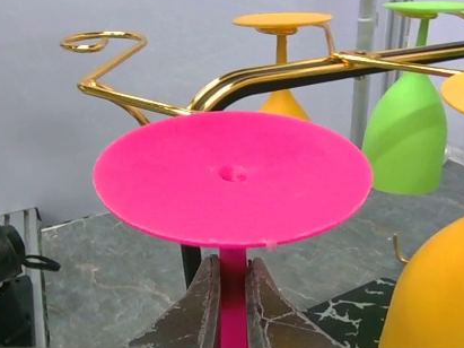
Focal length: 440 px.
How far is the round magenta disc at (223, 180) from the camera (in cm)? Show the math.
Real size ≈ 7.3 cm
Edge pixels: (94, 180), (371, 180)
Apparent size = 371 - 94 = 277 px
Depth = focal length * real size / apparent size = 440 * 7.3 / 277 = 11.6 cm
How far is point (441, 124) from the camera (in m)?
0.410
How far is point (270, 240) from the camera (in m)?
0.097
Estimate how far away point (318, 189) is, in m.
0.113
